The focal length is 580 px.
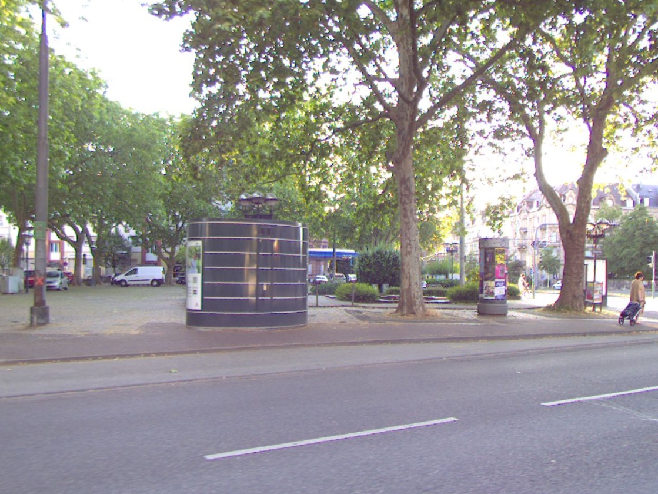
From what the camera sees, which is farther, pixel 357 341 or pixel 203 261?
pixel 203 261

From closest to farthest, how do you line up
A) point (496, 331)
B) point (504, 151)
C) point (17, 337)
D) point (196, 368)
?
point (196, 368) → point (17, 337) → point (496, 331) → point (504, 151)

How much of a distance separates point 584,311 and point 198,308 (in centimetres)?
1562

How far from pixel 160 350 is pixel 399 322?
7.06 meters

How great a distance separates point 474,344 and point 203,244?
23.0 ft

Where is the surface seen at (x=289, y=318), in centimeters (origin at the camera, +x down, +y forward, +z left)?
(184, 1542, 109)

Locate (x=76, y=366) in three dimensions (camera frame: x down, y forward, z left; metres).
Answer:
(1.95, 9.65, 4.28)

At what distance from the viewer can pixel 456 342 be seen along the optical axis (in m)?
13.5

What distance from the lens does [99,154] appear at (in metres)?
39.0

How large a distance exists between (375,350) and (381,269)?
90.7 ft

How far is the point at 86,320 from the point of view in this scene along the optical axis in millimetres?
15494

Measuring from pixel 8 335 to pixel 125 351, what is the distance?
116 inches

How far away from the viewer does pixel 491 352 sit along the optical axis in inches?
470

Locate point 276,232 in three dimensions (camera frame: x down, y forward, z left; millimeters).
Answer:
(-353, 15147, 1381)

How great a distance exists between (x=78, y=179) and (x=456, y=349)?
128 feet

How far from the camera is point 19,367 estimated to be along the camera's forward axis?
9526 mm

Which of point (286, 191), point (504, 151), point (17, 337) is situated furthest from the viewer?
point (286, 191)

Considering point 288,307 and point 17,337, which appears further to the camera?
point 288,307

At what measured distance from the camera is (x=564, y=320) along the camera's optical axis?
59.6ft

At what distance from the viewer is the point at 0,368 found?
9371mm

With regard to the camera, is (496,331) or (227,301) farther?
(496,331)

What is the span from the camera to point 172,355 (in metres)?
10.8

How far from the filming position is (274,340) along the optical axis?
1329cm
